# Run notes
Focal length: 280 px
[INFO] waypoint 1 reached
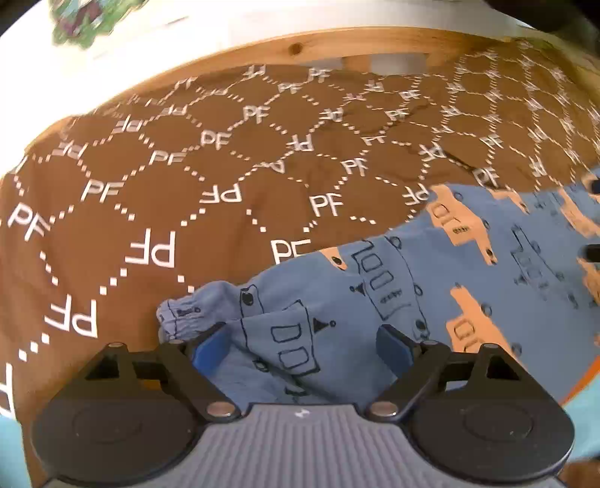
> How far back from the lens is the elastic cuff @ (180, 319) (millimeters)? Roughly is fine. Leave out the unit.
160
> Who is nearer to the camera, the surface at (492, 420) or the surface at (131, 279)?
surface at (492, 420)
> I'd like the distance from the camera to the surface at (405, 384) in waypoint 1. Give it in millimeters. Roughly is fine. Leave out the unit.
64
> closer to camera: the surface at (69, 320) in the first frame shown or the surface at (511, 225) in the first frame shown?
surface at (69, 320) in the first frame shown
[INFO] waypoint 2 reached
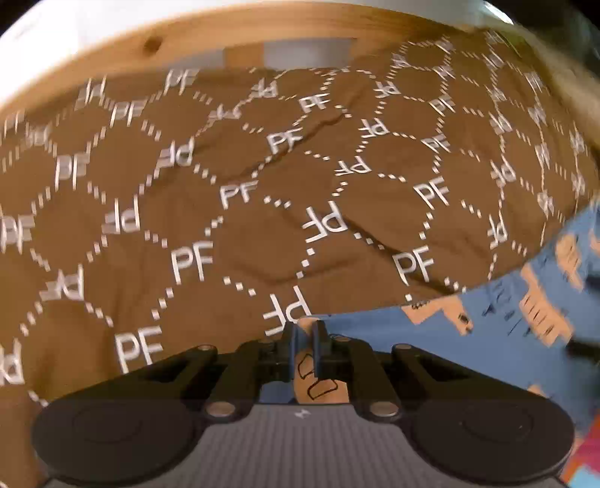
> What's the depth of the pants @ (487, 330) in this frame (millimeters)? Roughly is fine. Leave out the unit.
178
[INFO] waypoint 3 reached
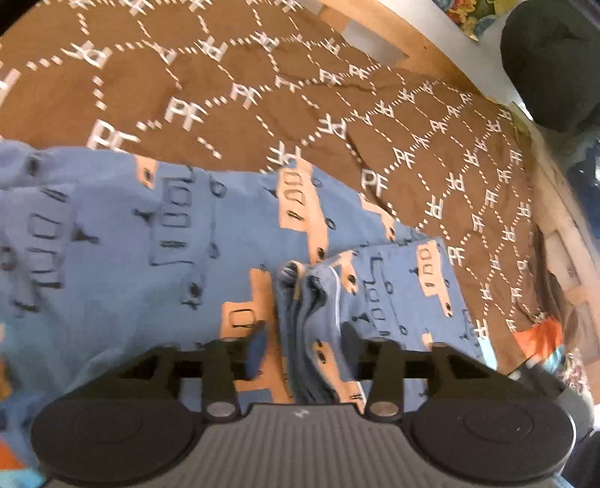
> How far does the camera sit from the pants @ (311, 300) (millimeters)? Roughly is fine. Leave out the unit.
141
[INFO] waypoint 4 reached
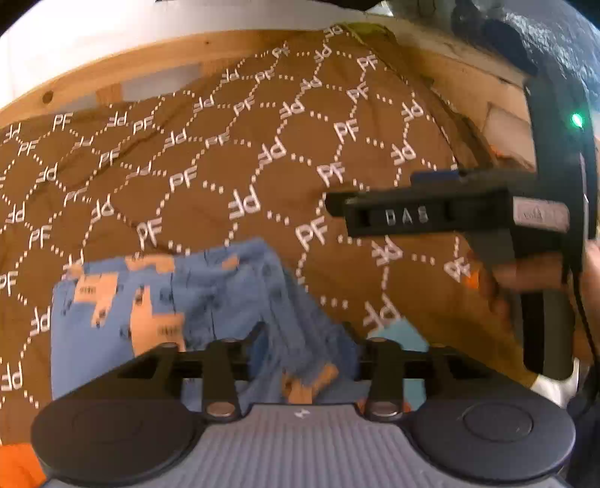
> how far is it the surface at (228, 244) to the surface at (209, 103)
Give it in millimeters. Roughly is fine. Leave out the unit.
249
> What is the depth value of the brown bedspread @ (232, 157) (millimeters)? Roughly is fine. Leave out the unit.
292
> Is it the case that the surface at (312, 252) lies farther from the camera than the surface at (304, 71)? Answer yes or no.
No.
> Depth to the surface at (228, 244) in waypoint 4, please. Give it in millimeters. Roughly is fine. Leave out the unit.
263
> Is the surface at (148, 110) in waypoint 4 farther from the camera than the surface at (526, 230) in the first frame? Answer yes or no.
Yes.
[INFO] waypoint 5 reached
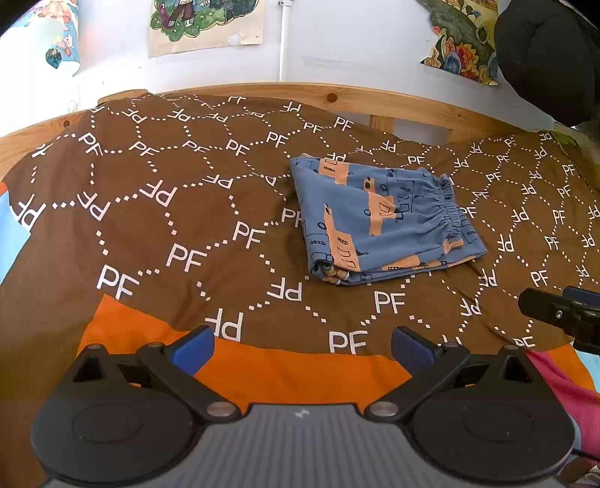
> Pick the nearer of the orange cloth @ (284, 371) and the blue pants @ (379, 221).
orange cloth
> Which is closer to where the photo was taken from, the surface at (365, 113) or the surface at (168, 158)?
surface at (168, 158)
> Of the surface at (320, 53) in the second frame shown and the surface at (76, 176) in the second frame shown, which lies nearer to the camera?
surface at (76, 176) in the second frame shown
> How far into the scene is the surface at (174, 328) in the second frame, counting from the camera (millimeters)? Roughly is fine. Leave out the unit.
168
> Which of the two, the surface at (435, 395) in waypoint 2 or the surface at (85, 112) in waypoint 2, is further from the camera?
surface at (85, 112) in waypoint 2
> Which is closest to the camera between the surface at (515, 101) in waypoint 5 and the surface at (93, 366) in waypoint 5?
surface at (93, 366) in waypoint 5
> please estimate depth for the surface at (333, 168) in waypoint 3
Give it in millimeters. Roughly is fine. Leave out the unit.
270
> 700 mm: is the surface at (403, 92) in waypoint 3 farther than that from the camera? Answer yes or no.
No.
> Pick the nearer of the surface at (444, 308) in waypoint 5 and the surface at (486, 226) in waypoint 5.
surface at (444, 308) in waypoint 5
